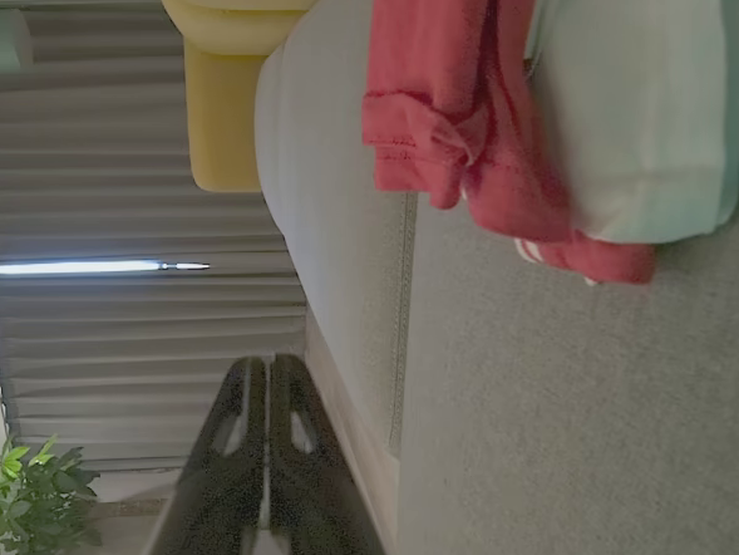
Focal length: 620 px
Question: Where along the depth axis is the surface at <15, 494>, counting from the camera?
Answer: 3.03 m

Question: How much farther from the viewer is the surface at <418, 319> than the surface at <612, 229>?
Answer: 0.23 m

Question: Tell me the distance between the surface at <192, 128> and the surface at <612, 229>.
Answer: 2.79 m

Question: Based on this photo, what's the distance between the surface at <685, 8> and the surface at <109, 158>?
Answer: 3.74 m

